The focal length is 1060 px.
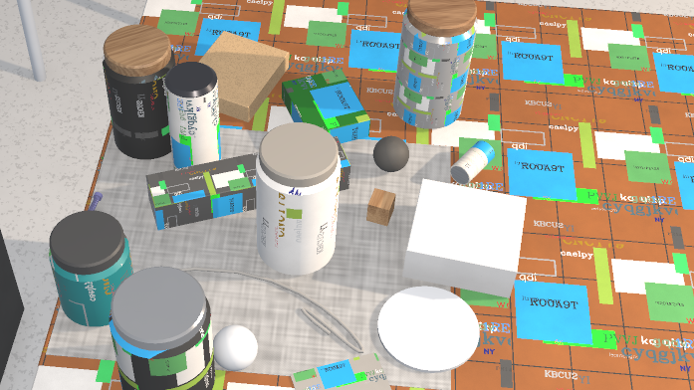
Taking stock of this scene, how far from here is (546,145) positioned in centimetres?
121.4

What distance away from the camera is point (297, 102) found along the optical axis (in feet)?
3.932

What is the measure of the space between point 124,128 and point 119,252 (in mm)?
208

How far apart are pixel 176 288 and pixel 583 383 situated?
0.397 meters

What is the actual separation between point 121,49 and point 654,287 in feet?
1.953

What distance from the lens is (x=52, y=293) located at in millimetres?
2028

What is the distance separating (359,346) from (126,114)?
349 millimetres

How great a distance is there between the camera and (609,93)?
127.9cm

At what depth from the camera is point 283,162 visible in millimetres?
972

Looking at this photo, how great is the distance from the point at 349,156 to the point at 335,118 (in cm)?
4.5

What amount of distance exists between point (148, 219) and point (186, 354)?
0.259 metres

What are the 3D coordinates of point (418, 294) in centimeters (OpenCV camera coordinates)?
(7.1, 10.0, 105.8)

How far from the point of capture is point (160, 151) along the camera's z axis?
1155mm

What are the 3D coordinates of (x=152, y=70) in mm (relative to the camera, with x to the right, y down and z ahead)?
(-197, -127, 1071)

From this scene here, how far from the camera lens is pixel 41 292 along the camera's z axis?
2.030 meters

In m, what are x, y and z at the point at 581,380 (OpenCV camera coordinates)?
(0.222, 0.176, 1.008)

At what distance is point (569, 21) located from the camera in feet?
4.481

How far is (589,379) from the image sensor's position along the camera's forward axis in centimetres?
100.9
